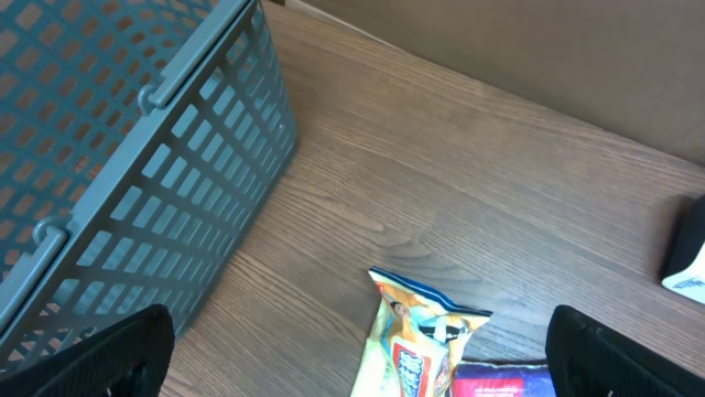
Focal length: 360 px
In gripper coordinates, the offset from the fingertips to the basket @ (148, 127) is 12.9 cm to the left, 1.4 cm up and 15.0 cm forward.
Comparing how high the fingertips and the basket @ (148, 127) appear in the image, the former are lower.
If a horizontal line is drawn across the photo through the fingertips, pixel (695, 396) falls below it.
